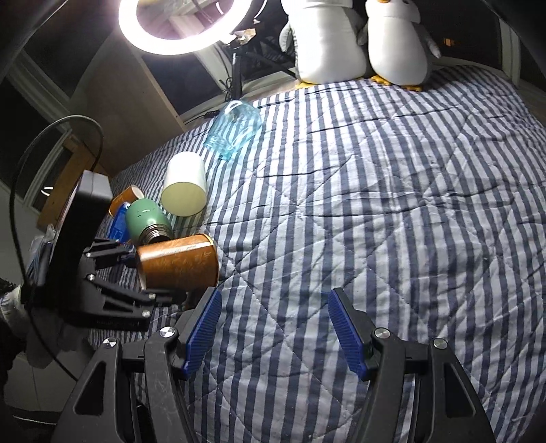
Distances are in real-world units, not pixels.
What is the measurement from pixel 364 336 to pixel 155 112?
0.686 meters

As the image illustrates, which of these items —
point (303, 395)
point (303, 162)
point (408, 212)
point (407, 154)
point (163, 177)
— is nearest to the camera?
point (303, 395)

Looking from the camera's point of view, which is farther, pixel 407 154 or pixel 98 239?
pixel 407 154

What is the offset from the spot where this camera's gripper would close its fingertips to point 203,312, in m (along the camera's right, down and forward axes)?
(-0.033, -0.001, -0.040)

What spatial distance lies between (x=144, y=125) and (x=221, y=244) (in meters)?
0.554

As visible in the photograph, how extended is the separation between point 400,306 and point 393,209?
0.330 feet

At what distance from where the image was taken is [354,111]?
0.920ft

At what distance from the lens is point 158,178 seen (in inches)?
18.46

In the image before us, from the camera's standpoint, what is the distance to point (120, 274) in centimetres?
37.5

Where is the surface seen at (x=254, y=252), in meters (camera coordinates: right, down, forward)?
(-0.022, 0.020, 0.250)

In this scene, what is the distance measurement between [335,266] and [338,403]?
136 mm

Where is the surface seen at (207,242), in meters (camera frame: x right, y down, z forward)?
(-0.074, 0.007, 0.228)

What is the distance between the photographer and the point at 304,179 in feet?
0.871

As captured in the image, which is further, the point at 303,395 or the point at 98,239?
the point at 98,239

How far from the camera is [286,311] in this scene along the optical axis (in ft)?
0.665

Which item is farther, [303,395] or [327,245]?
[327,245]

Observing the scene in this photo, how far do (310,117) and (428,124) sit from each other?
0.199m

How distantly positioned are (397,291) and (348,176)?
145 mm

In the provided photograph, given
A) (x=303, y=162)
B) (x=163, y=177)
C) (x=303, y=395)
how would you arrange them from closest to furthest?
(x=303, y=395) → (x=303, y=162) → (x=163, y=177)

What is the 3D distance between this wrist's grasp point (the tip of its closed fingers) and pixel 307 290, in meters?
0.083

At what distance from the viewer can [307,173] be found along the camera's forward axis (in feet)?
0.878

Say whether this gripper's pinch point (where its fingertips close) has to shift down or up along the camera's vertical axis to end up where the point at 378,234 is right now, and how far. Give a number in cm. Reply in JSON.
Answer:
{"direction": "up", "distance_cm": 3.7}

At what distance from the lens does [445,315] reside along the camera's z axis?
133 millimetres

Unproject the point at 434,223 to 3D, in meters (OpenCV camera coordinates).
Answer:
(0.163, -0.013, 0.168)

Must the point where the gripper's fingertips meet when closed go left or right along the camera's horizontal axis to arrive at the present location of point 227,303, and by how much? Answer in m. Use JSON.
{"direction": "left", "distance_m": 0.056}

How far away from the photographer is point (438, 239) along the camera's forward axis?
0.160 m

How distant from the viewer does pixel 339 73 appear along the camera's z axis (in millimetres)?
325
